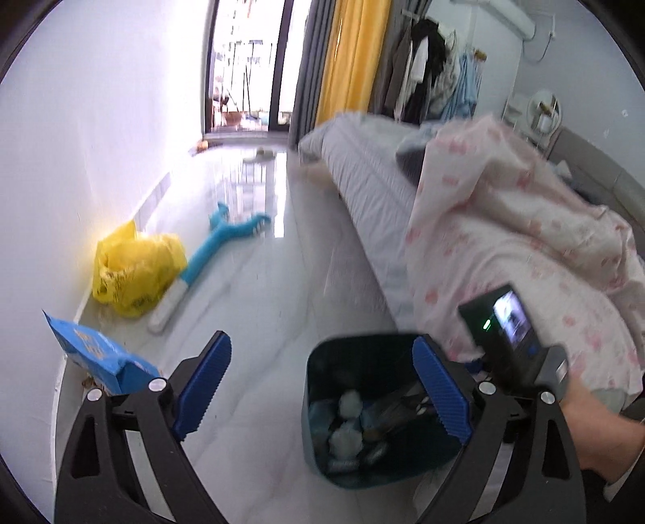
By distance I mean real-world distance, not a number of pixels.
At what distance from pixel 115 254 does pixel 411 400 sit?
2.488 ft

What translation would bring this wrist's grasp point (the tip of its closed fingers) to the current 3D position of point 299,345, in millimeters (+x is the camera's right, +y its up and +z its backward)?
(-56, -173, -504)

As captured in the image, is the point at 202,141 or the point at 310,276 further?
the point at 202,141

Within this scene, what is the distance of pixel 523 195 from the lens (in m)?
0.337

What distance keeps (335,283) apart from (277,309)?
21.6cm

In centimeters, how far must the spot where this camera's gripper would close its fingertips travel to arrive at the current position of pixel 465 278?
29.5

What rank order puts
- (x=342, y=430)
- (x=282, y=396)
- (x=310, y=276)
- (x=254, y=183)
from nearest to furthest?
(x=342, y=430), (x=282, y=396), (x=310, y=276), (x=254, y=183)

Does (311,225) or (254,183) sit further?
(254,183)

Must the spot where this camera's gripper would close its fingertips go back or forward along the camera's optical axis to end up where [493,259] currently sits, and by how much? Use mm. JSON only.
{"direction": "forward", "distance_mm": 169}

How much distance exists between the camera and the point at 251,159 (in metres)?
1.536

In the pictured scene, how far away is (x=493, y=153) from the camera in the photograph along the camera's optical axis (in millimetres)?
302

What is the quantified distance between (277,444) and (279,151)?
5.930 feet

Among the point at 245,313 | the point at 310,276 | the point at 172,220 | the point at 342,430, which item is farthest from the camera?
the point at 172,220

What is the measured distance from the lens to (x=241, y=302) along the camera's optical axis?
27.80 inches

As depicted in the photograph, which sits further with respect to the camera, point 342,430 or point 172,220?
point 172,220

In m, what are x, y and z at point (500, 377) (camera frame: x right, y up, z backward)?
(0.136, -0.083, -0.137)

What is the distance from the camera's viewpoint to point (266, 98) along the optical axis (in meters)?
2.288

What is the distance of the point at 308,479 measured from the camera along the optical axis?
15.17 inches

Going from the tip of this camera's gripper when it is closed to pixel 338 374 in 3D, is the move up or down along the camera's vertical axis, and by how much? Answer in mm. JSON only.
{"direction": "down", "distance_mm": 162}

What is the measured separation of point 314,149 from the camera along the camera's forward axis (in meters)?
1.164

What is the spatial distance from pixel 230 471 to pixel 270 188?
121.8 centimetres

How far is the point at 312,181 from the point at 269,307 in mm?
903

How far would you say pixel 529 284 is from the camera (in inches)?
9.91

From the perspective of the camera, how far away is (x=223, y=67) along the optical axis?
1897mm

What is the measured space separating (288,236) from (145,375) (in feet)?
2.434

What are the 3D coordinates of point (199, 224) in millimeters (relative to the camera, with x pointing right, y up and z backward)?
(-508, 180, -947)

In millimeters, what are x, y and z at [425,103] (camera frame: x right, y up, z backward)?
(810, 1267, -1493)
